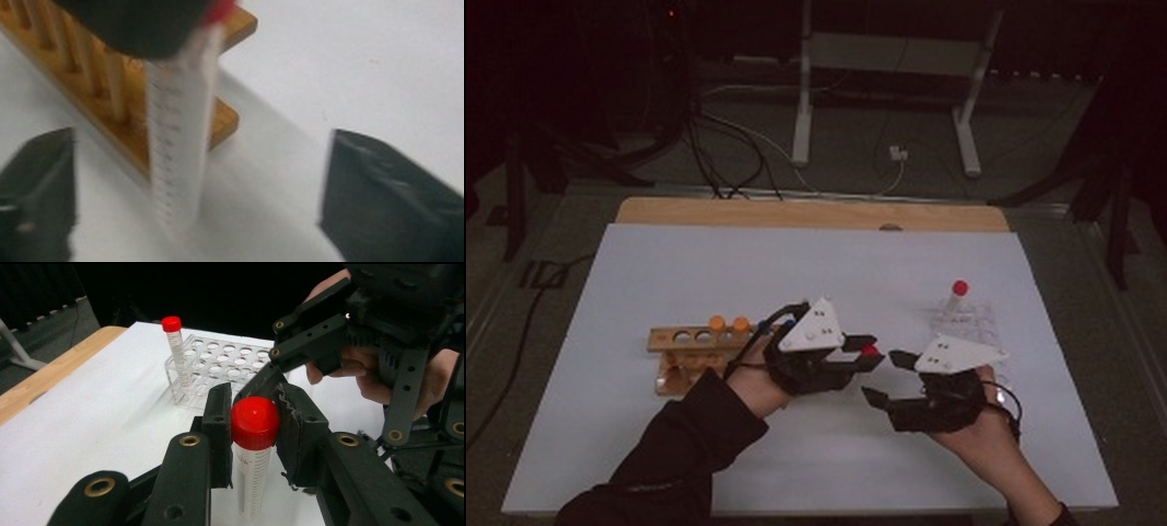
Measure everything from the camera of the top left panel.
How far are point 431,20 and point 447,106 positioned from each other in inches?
3.68

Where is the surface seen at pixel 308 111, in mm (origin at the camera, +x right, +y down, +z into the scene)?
(48, -12, 296)

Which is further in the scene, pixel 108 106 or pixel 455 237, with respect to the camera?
pixel 108 106

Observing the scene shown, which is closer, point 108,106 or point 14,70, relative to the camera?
point 108,106

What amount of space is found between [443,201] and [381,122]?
0.23m

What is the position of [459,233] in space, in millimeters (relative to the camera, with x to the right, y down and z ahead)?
(35, 16, 74)

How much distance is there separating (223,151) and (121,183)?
0.07m

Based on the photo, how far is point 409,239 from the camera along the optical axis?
0.256ft

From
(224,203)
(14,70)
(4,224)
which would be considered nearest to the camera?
(4,224)

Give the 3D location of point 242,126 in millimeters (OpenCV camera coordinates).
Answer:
(6, -3, 282)

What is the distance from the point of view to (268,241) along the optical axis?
0.23 m

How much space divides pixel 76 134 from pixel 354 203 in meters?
0.21

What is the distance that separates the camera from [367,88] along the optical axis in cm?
31.5

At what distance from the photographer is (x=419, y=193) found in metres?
0.08

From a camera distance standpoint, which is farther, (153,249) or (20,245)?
(153,249)

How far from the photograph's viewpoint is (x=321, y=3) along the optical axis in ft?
1.23

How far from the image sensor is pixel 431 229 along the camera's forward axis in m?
0.07

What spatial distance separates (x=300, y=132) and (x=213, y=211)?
3.20 inches

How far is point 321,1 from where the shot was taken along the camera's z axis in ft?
1.24

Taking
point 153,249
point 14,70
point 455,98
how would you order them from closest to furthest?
point 153,249 < point 14,70 < point 455,98

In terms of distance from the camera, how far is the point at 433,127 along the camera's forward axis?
299 mm

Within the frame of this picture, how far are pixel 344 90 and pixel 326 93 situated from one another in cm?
1.4

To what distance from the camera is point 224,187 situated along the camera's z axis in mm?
251
